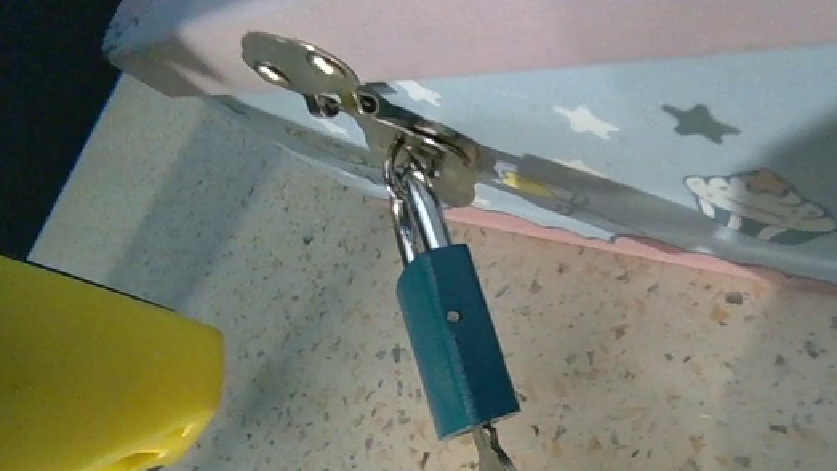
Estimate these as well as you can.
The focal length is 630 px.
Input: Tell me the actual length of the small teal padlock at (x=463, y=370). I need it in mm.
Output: Roughly 37 millimetres
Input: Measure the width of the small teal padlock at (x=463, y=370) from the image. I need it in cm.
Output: Roughly 1.2 centimetres
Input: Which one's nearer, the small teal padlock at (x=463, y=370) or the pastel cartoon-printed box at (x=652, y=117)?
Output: The pastel cartoon-printed box
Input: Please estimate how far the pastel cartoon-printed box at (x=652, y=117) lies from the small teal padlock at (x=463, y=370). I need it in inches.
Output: Roughly 1.6 inches
